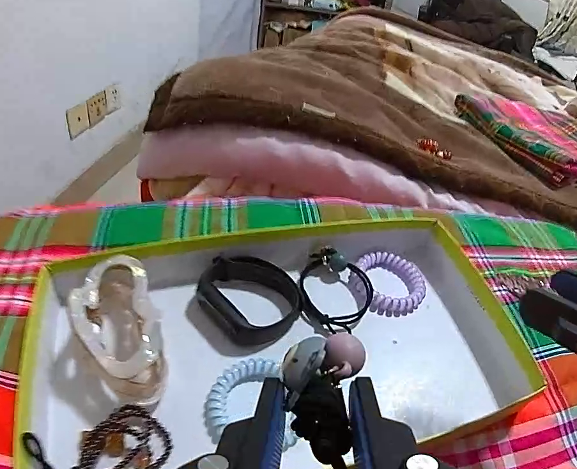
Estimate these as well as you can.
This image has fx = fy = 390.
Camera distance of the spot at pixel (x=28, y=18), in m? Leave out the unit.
0.697
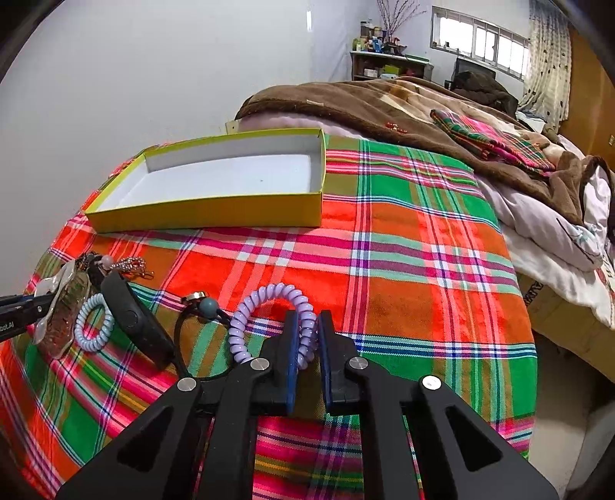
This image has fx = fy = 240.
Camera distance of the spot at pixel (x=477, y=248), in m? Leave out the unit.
0.168
